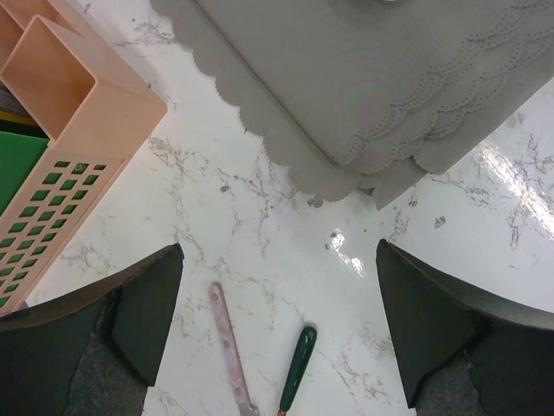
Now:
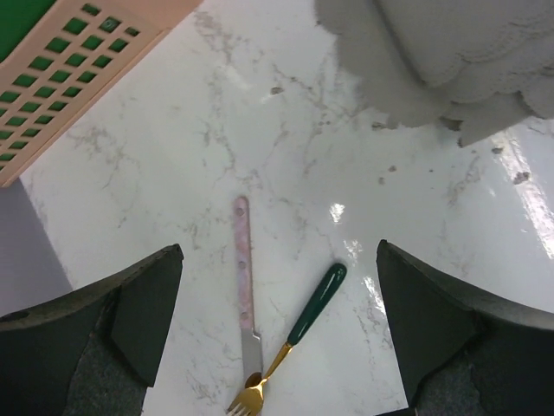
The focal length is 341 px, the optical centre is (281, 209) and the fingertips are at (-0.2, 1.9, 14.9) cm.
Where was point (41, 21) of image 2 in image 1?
[24, 182]
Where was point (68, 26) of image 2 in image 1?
[47, 180]
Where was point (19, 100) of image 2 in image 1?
[15, 242]
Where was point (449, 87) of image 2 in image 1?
[357, 163]
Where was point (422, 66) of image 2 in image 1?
[332, 151]
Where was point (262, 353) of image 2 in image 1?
out of view
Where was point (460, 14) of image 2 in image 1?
[351, 105]
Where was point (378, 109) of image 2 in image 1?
[304, 192]
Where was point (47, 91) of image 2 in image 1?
[37, 229]
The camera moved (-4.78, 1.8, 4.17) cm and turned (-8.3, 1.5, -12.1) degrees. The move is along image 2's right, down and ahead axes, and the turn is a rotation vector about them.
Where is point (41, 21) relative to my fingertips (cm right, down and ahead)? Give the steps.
Same point in image 1: (24, 182)
Lens distortion: small
Corrected for the turn = (24, 182) rotated by (8.3, -1.5, 12.1) degrees = (18, 73)
Shift in y = 73 - 21 = 52 px
Pixels from centre = 73 - 209 = -136 px
Depth = (focal length * move down - pixels from centre * move ahead) / shift = (341 * 1.8 - (-136) * 4.17) / 52 = (613.8 - (-567.12)) / 52 = 1180.92 / 52 = 22.7 cm
Right of the camera ≈ -16.2 cm
Down from the camera ≈ -12.7 cm
Offset = (right, down, depth) - fingertips = (-16.2, -12.7, 22.7) - (-0.2, 1.9, 14.9) = (-16.0, -14.6, 7.8) cm
Would closing now pinch that exact spot? no
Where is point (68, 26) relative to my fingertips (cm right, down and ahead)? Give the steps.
Same point in image 1: (47, 180)
Lens distortion: small
Corrected for the turn = (47, 180) rotated by (8.3, -1.5, 12.1) degrees = (43, 76)
Shift in y = 76 - 26 = 50 px
Pixels from centre = 76 - 209 = -133 px
Depth = (focal length * move down - pixels from centre * move ahead) / shift = (341 * 1.8 - (-133) * 4.17) / 50 = (613.8 - (-554.61)) / 50 = 1168.41 / 50 = 23.4 cm
Right of the camera ≈ -14.8 cm
Down from the camera ≈ -12.7 cm
Offset = (right, down, depth) - fingertips = (-14.8, -12.7, 23.4) - (-0.2, 1.9, 14.9) = (-14.6, -14.6, 8.5) cm
Would closing now pinch that exact spot? no
